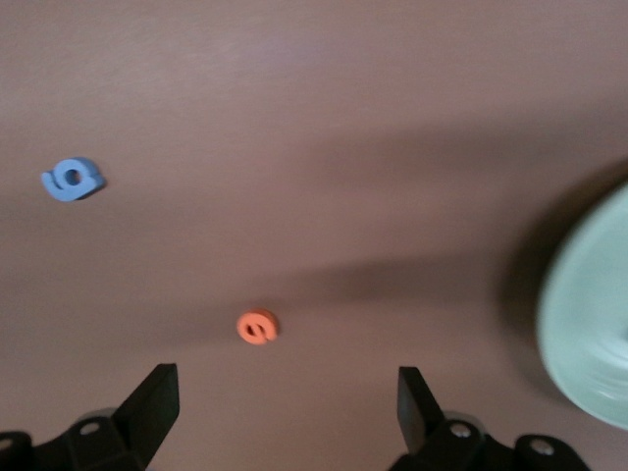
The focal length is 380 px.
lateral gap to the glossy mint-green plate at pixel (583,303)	Right: 18.9 cm.
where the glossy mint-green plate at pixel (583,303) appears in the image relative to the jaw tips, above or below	Above.
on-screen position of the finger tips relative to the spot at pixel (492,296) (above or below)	Below.
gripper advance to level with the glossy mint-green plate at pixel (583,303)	8.5 cm.
